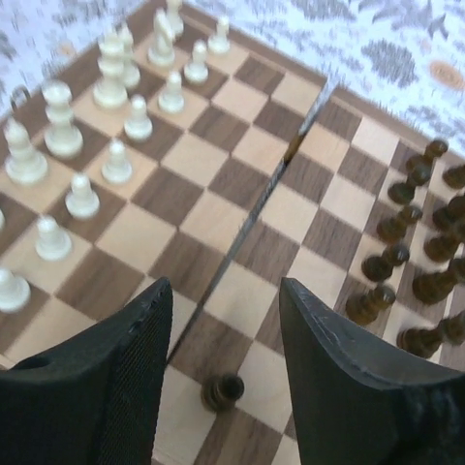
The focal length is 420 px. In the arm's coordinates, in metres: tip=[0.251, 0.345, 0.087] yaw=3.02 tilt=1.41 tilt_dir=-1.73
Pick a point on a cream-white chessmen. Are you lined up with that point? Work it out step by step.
Cream-white chessmen: at (61, 116)
Going straight down, the gripper lands at: (201, 333)
Offset right in the picture ≈ -0.077 m
Offset up in the picture ≈ 0.092 m
Picture right, in the arm's axes = (cos(yaw), sin(yaw)) = (cos(3.02), sin(3.02)) = (-0.993, 0.121)
Picture up, in the arm's axes = (-sin(yaw), cos(yaw)) = (-0.121, -0.993)
Move = offset right · picture right + offset up · picture up = -0.077 · (-0.993, 0.121) + 0.092 · (-0.121, -0.993) = (0.065, -0.101) m
Target = tip + move = (0.251, 0.345) + (0.065, -0.101) = (0.316, 0.244) m
Length of the move = √(0.065² + (-0.101)²) = 0.120 m
Lined up (within 0.02 m)? 0.120 ≥ 0.02, so no
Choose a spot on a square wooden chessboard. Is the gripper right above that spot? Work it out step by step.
Square wooden chessboard: at (216, 218)
Going straight down, the gripper lands at: (201, 333)
Offset right in the picture ≈ 0.005 m
Offset up in the picture ≈ 0.063 m
Picture right, in the arm's axes = (cos(yaw), sin(yaw)) = (cos(3.02), sin(3.02)) = (-0.993, 0.121)
Picture up, in the arm's axes = (-sin(yaw), cos(yaw)) = (-0.121, -0.993)
Move = offset right · picture right + offset up · picture up = 0.005 · (-0.993, 0.121) + 0.063 · (-0.121, -0.993) = (-0.013, -0.062) m
Target = tip + move = (0.251, 0.345) + (-0.013, -0.062) = (0.238, 0.283) m
Length of the move = √((-0.013)² + (-0.062)²) = 0.063 m
Lined up (within 0.02 m)? 0.063 ≥ 0.02, so no
